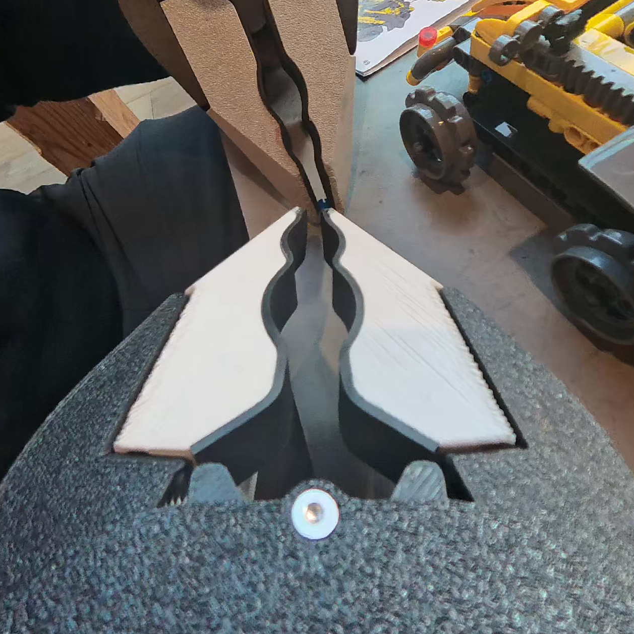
<question>Which has the larger distance to the camera, the spot at 370,148 or the spot at 540,140? Tell me briefly.</question>
<answer>The spot at 370,148 is the more distant one.</answer>
<question>Out of the spot at 400,459 and the spot at 393,303, which one is the farther away? Tell me briefly.</question>
<answer>The spot at 393,303, it's more distant.</answer>
<question>Please compare the spot at 103,272 and the spot at 269,170 and say which is nearer to the camera. Tell me briefly.</question>
<answer>the spot at 269,170</answer>
<question>Length of the straight line joining the spot at 393,303 and the spot at 540,140? Tell me briefly.</question>
<answer>Estimated: 3.8 inches.</answer>
<question>I'd like the distance from the camera to the spot at 330,187. Tell me briefly.</question>
<answer>The depth is 6.3 inches.</answer>
<question>distance from the spot at 103,272 to the spot at 269,170? Tell me briefly.</question>
<answer>About 8.3 inches.</answer>
<question>How long would a straight line from the spot at 370,148 to the spot at 330,187 be? Tell me briefly.</question>
<answer>Around 1.6 inches.</answer>
